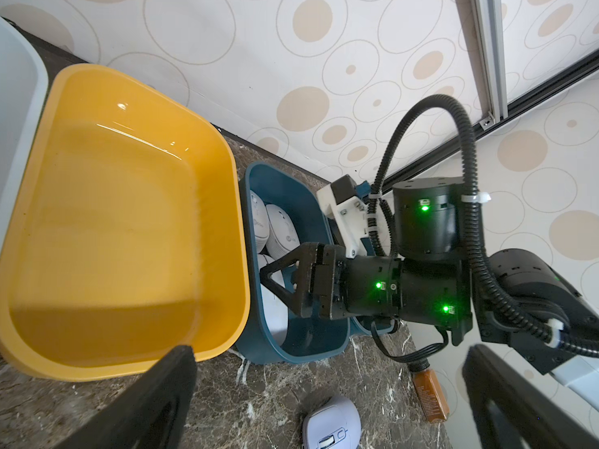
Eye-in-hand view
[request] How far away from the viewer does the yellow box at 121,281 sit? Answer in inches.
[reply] Around 9.3 inches.
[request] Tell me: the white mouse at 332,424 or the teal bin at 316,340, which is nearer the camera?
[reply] That would be the white mouse.
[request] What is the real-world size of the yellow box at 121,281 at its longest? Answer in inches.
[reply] 9.7 inches end to end.
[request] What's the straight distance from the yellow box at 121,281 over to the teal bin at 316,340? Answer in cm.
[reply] About 24.4 centimeters apart.
